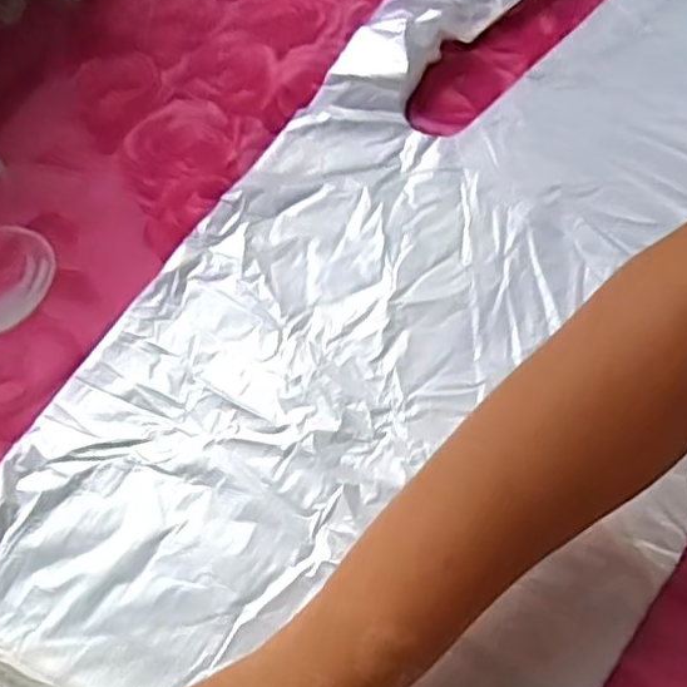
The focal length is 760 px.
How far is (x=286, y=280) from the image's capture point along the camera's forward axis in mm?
429

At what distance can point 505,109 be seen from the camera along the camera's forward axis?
0.457m

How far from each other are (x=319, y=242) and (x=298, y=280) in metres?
0.025

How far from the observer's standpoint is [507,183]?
0.438m

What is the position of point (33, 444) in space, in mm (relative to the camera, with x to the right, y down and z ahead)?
(-158, 56, 400)

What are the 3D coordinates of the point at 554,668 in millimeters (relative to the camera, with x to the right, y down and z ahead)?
(97, 149, 323)

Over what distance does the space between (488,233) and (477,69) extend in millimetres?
114

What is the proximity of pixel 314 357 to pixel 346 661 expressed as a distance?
0.575 ft

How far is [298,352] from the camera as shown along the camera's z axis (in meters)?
0.408

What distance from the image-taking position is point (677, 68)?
46.2 cm

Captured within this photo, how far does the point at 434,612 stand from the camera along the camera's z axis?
0.882ft

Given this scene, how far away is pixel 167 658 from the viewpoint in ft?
1.132

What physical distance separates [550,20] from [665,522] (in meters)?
0.315

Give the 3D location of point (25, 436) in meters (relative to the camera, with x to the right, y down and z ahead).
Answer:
(-0.162, 0.052, 0.402)

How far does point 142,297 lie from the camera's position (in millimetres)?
428

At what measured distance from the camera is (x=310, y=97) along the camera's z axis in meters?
0.484
